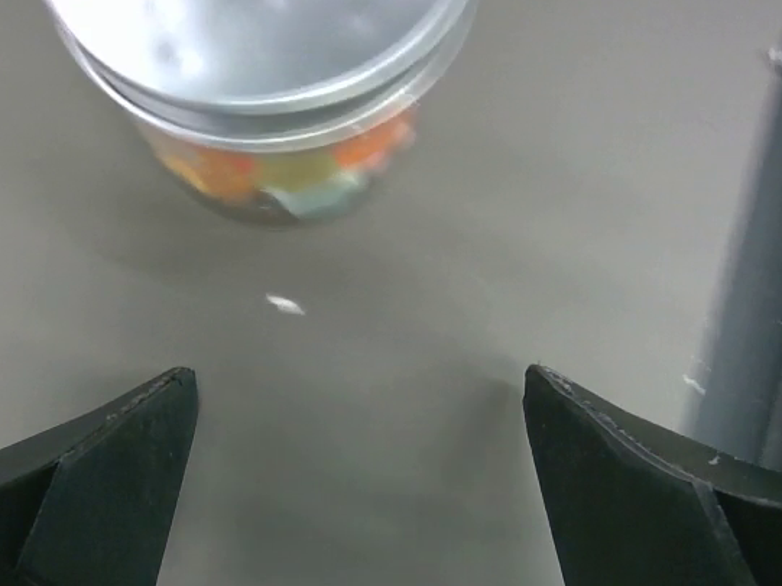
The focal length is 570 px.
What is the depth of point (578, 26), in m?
0.172
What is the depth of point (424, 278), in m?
0.159
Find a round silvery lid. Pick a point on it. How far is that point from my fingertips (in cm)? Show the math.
Where the fingertips would meet: pixel (357, 382), depth ≈ 14.9 cm
Round silvery lid: pixel (236, 36), depth ≈ 9.4 cm
Ahead = object depth - fingertip depth = 9.4 - 14.9 = -5.5 cm
Right of the fingertips ≈ -2.1 cm
Down from the fingertips ≈ -6.5 cm
Distance = sqrt(ahead^2 + right^2 + down^2) = sqrt((-5.5)^2 + (-2.1)^2 + (-6.5)^2) = 8.8 cm
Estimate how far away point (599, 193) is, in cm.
16.5
